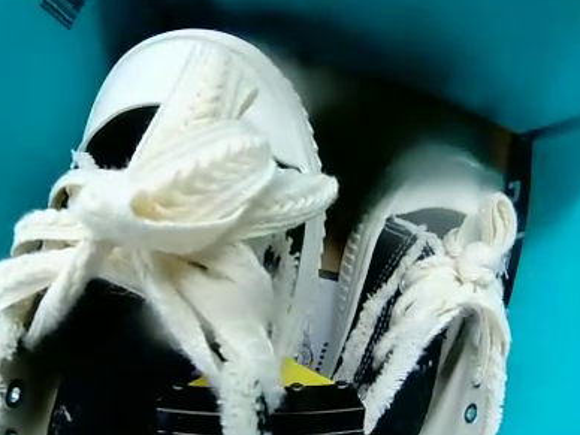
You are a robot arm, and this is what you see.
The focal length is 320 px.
### Estimate the camera's range to pixel x=476, y=162. Report lengths in millimetres. Number only.
154

### Estimate the camera's range to pixel x=355, y=126. Report lengths in millimetres. Number only.
198

### Estimate the camera's range to pixel x=177, y=5. Report lengths in millimetres. Number only.
143

### Estimate the camera's range to pixel x=513, y=290. Report lengths in millimetres. Number only.
173

### Estimate the camera's range to pixel x=468, y=392. Report lengths in millimetres. Number only.
119

### Estimate the camera's range to pixel x=33, y=316. Report lengths in millimetres. Number only.
59

### How far is pixel x=476, y=162 to pixel x=513, y=290, in millimetres? Number only.
96

### Estimate depth: pixel x=145, y=26. Report lengths in millimetres. Number only.
134

